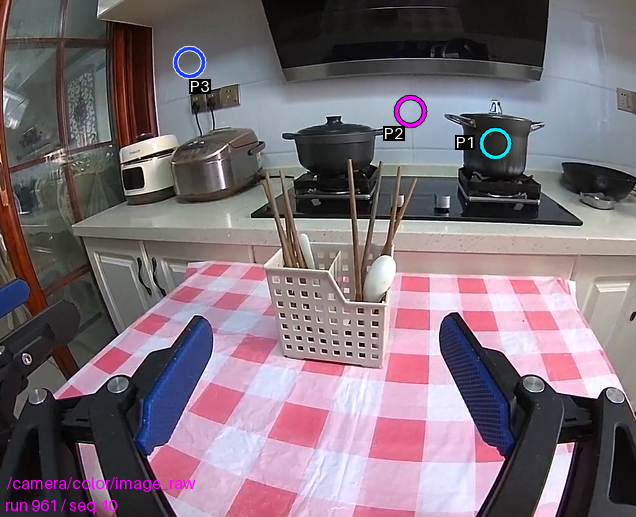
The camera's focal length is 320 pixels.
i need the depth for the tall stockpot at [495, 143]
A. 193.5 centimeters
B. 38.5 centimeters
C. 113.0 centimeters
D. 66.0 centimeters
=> D
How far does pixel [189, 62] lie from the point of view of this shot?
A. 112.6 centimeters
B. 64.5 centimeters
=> A
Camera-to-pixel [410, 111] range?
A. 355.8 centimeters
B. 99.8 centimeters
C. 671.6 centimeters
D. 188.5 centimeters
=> B
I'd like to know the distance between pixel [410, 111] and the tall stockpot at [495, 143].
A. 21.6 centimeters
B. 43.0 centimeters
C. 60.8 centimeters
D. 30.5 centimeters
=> B
